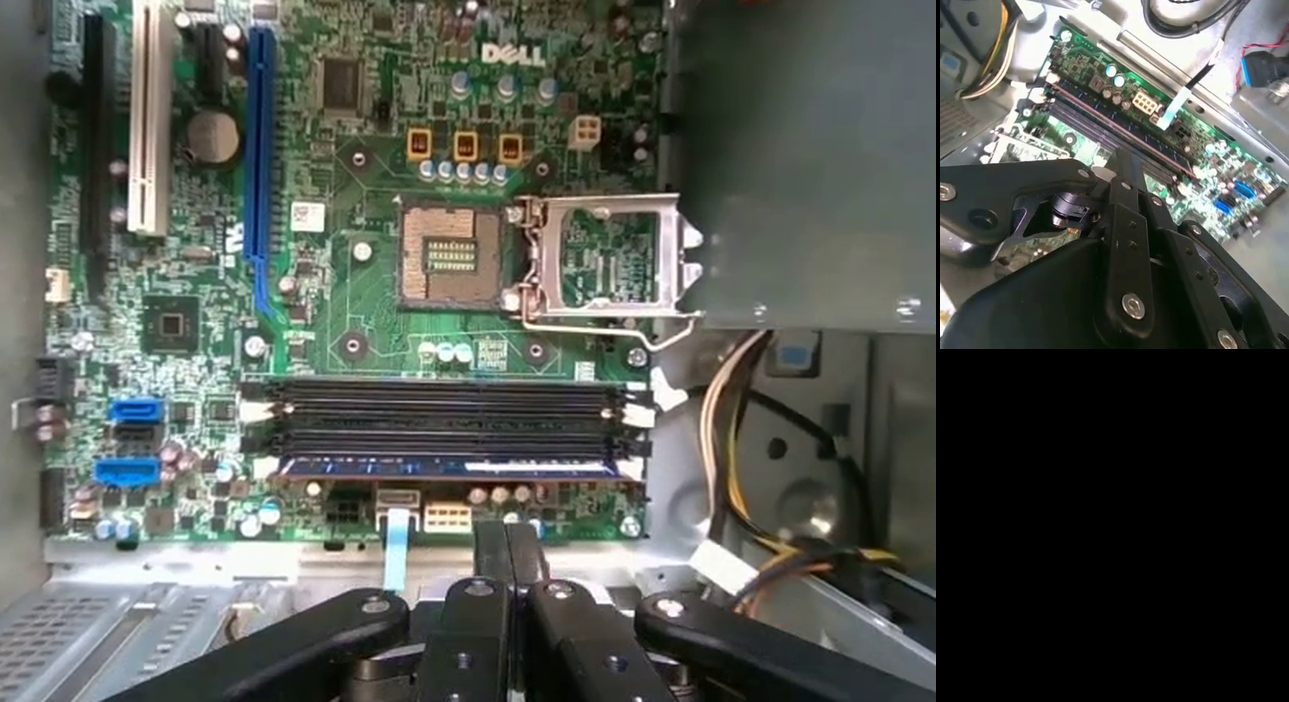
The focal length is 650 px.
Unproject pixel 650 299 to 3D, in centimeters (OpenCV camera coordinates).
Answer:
(7.6, -2.2, 26.8)

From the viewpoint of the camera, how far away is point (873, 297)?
158mm

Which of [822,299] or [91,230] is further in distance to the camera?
[91,230]

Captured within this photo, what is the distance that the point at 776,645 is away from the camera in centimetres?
9.7

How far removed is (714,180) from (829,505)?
163 millimetres

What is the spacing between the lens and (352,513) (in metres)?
0.26

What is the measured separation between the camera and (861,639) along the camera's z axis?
0.697 feet

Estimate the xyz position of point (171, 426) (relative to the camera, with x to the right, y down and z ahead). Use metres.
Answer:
(-0.118, 0.030, 0.255)

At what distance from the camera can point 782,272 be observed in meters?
0.20

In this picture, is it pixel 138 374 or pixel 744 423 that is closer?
pixel 138 374

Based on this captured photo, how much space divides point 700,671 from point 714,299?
0.16 metres

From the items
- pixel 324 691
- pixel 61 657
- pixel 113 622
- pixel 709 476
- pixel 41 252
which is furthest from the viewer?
pixel 709 476

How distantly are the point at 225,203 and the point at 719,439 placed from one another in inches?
9.00

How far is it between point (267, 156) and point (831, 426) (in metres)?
0.27

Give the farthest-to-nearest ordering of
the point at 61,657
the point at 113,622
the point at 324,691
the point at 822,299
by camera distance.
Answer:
the point at 113,622
the point at 61,657
the point at 822,299
the point at 324,691

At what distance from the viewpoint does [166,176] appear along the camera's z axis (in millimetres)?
246

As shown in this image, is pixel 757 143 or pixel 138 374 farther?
pixel 138 374

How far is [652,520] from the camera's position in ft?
0.94

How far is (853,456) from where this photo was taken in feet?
0.96

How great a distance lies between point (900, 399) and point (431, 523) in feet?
0.68

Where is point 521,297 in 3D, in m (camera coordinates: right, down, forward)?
(0.022, -0.022, 0.265)

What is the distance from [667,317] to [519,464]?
0.274ft

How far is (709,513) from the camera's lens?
0.954 feet
